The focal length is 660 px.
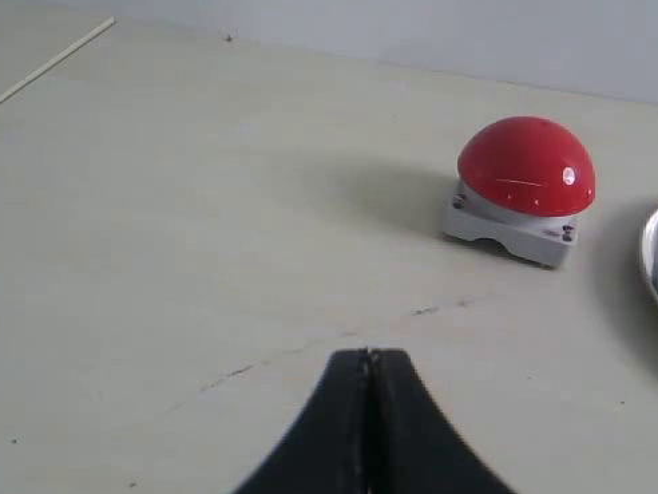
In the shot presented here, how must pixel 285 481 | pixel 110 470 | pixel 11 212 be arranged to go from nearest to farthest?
pixel 285 481 < pixel 110 470 < pixel 11 212

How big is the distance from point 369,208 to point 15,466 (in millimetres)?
267

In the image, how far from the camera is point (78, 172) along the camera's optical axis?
480 millimetres

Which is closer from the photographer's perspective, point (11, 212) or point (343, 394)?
point (343, 394)

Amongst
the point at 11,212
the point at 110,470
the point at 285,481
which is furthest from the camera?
the point at 11,212

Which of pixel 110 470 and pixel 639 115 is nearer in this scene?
pixel 110 470

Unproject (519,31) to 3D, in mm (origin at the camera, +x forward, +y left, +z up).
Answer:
(622, -184, 208)

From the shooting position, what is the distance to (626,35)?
1.978 feet

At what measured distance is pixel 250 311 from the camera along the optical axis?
380mm

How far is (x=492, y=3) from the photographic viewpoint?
0.610 meters

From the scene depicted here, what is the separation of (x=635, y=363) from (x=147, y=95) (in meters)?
0.439

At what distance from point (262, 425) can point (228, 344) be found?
5.6cm

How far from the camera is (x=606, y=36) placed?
1.994 ft

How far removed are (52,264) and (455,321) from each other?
0.785 ft

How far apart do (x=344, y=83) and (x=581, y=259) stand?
29.8 cm

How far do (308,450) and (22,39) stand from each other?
67.6 cm

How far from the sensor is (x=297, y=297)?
39.0cm

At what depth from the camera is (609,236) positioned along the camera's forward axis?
461 millimetres

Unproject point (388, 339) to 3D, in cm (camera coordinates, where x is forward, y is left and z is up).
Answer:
(36.9, -3.3, -5.2)

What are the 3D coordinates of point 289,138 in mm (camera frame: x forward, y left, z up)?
(539, 32, 89)

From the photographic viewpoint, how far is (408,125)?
57.2 cm

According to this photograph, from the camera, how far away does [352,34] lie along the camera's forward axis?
2.166ft

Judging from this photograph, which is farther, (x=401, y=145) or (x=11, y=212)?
(x=401, y=145)
